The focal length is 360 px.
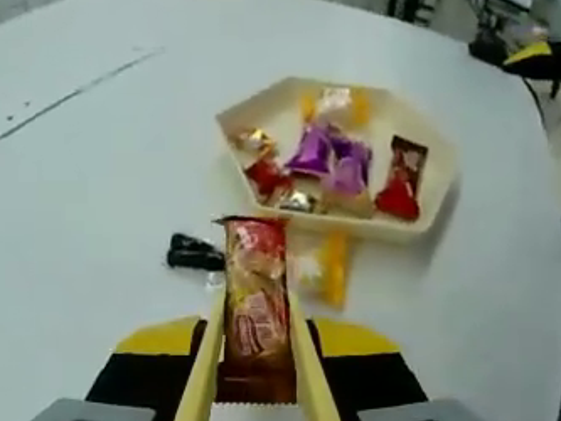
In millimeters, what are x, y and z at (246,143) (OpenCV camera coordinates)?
(-29, -58, 308)

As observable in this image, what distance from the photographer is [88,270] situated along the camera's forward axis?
0.729 feet

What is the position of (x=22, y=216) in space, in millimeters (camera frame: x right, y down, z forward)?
(-216, 11, 244)

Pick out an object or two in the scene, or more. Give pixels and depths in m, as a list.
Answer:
- red snack packet (256, 292): 0.140 m
- hexagonal tray (433, 209): 0.247 m

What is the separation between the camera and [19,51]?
48.7cm

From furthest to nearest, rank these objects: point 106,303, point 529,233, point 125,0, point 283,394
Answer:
point 125,0, point 529,233, point 106,303, point 283,394

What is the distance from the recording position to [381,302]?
0.228 meters

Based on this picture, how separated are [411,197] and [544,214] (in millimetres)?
172

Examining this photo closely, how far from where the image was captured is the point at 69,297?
0.674ft

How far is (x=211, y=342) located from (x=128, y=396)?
0.097 feet

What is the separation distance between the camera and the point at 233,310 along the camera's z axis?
0.132 meters

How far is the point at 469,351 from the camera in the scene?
0.203m

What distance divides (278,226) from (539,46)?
269 millimetres

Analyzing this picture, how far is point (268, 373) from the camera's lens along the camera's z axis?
0.389ft

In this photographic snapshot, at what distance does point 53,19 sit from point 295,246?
0.816m

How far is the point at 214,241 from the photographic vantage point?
9.94 inches

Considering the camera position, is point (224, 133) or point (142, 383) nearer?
point (142, 383)
